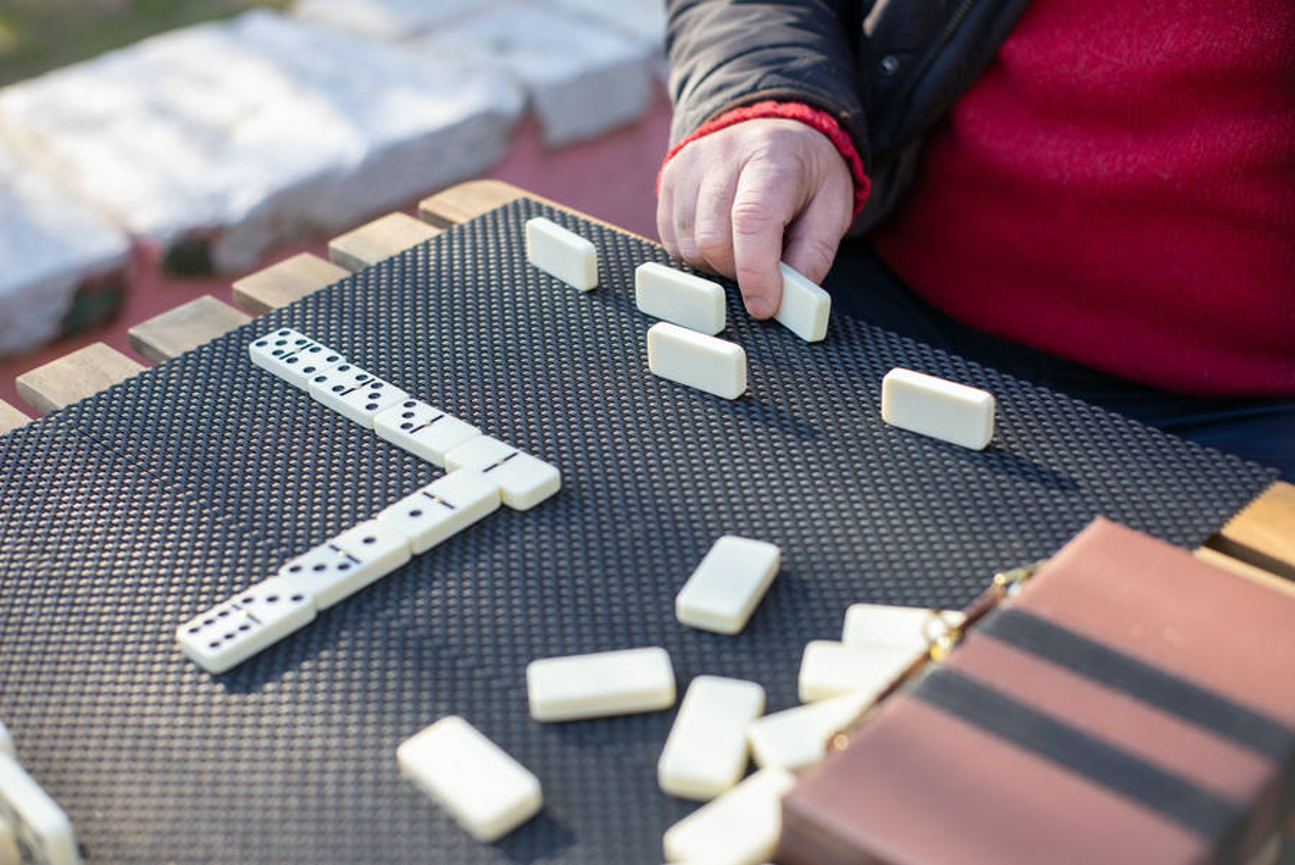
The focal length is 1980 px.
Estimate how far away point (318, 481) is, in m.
0.720
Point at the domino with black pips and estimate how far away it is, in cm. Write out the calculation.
Location: (245, 623)
Edge pixels: (184, 652), (308, 595)
Size in the image = sqrt((308 - 184)**2 + (652 - 595)**2) = 136 px
True size ~ 4.5 cm
Distance from the camera = focal length * true size / size in the image = 1980 * 4.5 / 136 = 65.5 cm
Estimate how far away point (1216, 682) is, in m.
0.577
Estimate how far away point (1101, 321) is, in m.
0.897
